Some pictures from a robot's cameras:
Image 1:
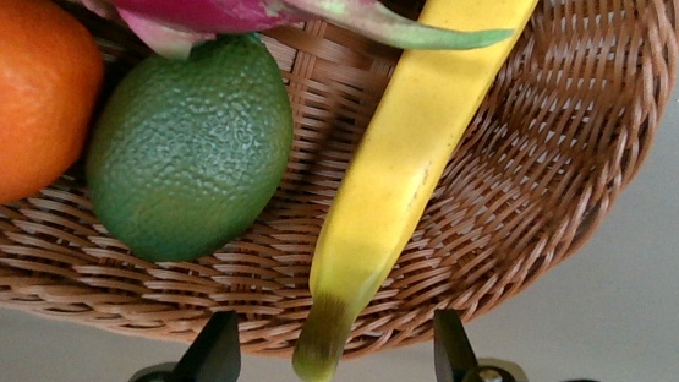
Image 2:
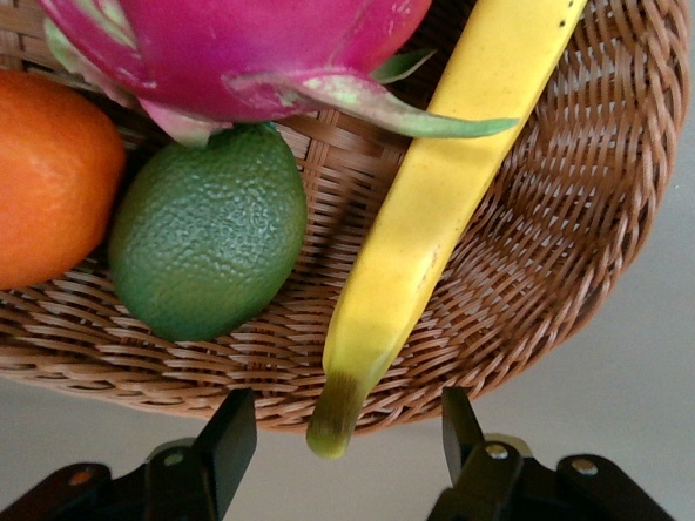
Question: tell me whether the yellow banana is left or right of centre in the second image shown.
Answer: right

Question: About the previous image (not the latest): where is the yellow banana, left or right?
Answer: right

